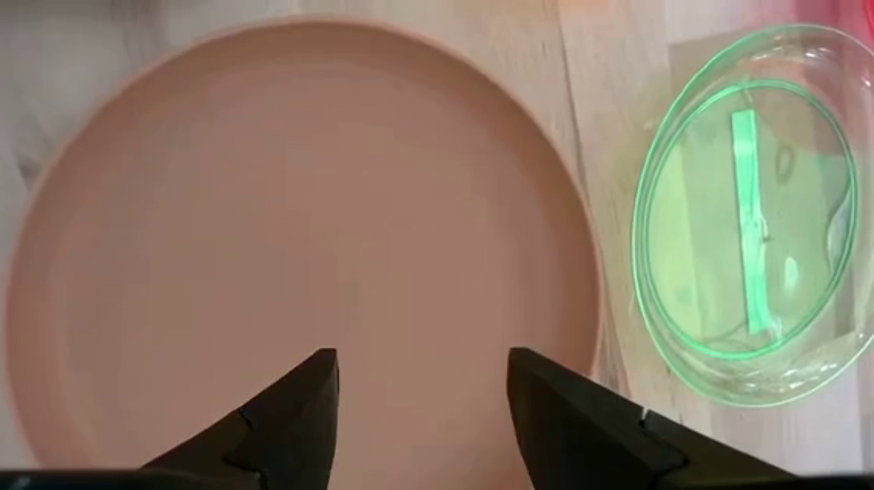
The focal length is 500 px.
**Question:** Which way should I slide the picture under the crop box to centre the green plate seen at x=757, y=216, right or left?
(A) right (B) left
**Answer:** B

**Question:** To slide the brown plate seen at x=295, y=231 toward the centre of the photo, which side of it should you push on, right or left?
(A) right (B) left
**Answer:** B

